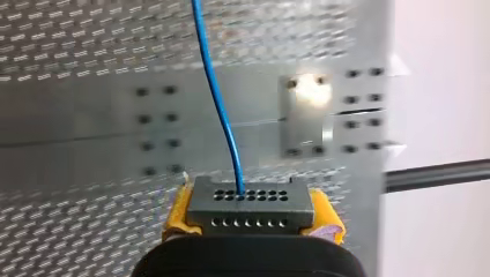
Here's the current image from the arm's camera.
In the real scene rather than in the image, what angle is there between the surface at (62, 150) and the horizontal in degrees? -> 0
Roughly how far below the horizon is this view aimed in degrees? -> 78
